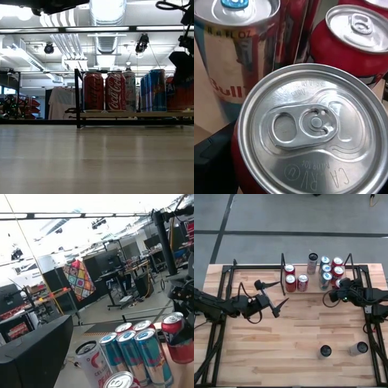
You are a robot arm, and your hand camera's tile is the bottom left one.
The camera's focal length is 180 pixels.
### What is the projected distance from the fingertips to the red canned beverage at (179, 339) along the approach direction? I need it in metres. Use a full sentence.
Projected onto the approach axis, the distance from the fingertips to the red canned beverage at (179, 339) comes to 0.247 m.

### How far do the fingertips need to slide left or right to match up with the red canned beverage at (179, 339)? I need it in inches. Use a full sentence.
In the left-right direction, the red canned beverage at (179, 339) is displaced from the claw by 4.9 in to the right.

